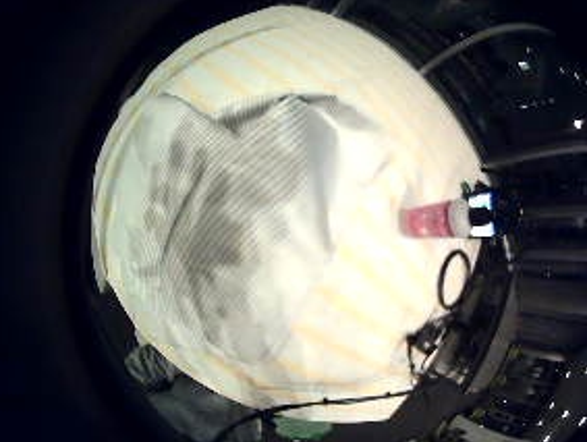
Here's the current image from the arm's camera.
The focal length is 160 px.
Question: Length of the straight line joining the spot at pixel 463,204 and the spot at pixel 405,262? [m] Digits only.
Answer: 0.145

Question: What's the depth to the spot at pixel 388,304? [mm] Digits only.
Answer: 216

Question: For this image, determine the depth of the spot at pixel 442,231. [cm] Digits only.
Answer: 14.5

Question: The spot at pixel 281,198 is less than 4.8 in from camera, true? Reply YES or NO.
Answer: NO

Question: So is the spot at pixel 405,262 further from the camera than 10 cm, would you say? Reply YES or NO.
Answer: YES

